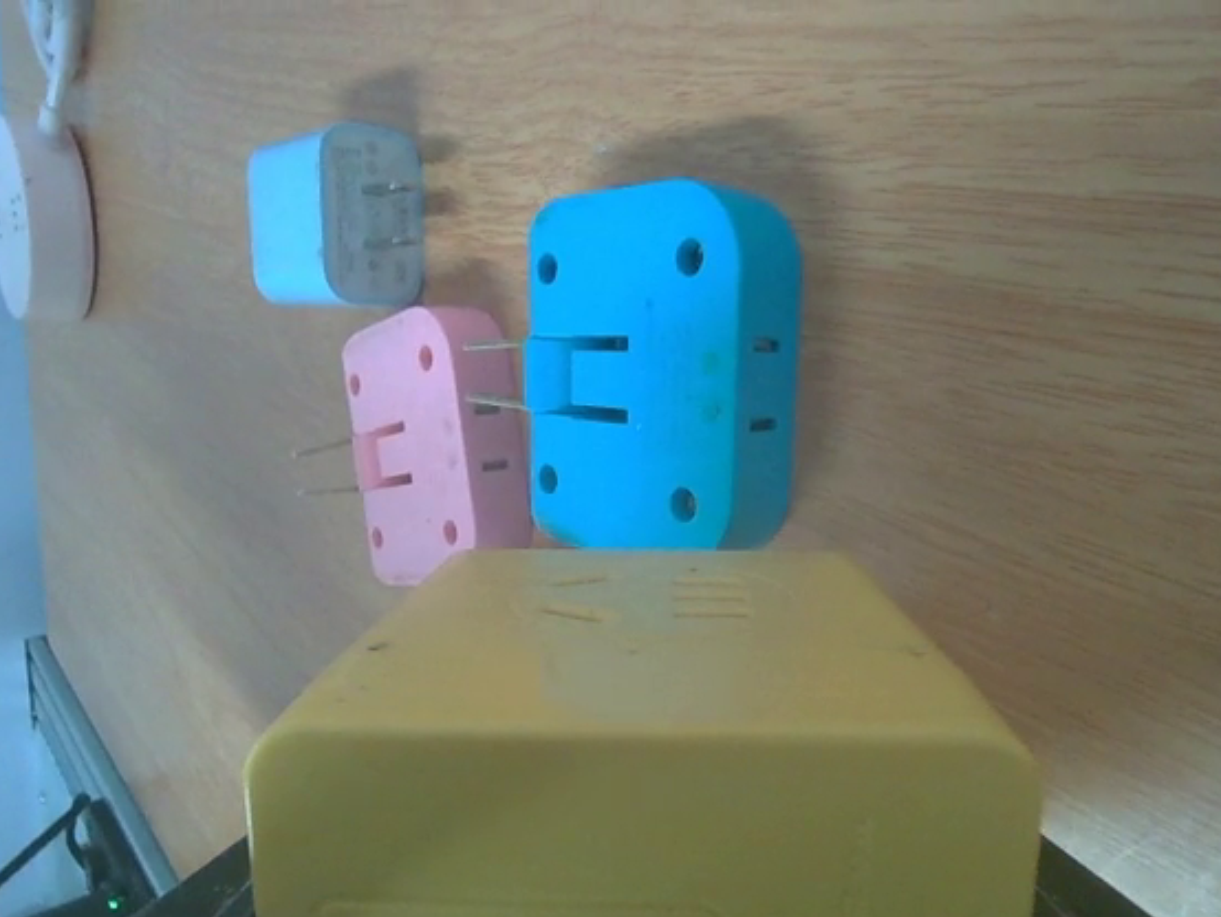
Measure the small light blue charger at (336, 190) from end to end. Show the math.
Actual size ≈ 4.1 cm
Edge pixels: (336, 124), (336, 305)
Apparent size = 305 - 124 = 181 px
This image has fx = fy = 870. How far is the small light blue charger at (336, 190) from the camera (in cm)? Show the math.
Depth = focal length * actual size / apparent size = 870 * 4.1 / 181 = 19.7 cm
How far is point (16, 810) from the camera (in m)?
0.771
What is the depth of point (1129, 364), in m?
0.108
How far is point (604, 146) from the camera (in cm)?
16.9
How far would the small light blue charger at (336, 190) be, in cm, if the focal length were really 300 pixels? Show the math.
Depth = focal length * actual size / apparent size = 300 * 4.1 / 181 = 6.8 cm
